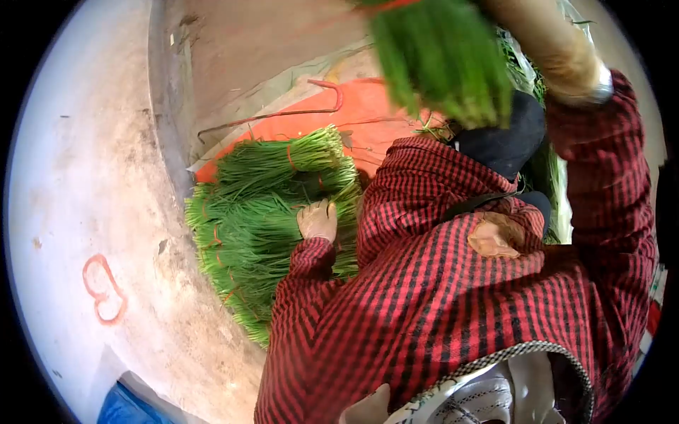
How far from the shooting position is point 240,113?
74.5 centimetres

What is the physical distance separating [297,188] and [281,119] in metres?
0.273

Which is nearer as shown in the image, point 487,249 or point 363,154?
point 487,249

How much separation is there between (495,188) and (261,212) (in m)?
0.601

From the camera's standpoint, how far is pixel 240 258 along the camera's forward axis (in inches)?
24.49

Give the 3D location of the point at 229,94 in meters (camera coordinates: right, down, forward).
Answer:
(-0.482, -0.515, 0.726)

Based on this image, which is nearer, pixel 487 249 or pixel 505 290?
pixel 505 290

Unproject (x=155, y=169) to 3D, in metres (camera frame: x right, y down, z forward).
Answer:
(-0.793, -0.194, 0.651)

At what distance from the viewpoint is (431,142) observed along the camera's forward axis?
0.339 m

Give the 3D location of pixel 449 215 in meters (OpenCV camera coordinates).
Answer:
(0.153, 0.001, 0.286)

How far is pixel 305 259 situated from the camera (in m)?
0.444

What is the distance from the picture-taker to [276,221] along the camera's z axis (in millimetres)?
602

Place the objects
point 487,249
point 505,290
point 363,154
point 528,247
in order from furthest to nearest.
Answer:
point 363,154
point 528,247
point 487,249
point 505,290

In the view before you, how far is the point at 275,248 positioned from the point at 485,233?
1.743 ft

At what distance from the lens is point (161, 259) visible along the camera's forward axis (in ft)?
1.962

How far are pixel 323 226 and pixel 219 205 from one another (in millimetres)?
398

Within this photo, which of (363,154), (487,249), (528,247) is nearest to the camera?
(487,249)

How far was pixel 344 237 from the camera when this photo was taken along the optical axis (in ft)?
1.959

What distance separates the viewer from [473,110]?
130 mm

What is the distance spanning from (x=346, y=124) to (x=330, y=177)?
19.0 centimetres

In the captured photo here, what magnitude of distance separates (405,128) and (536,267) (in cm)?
62.0

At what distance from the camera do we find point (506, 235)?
205 millimetres
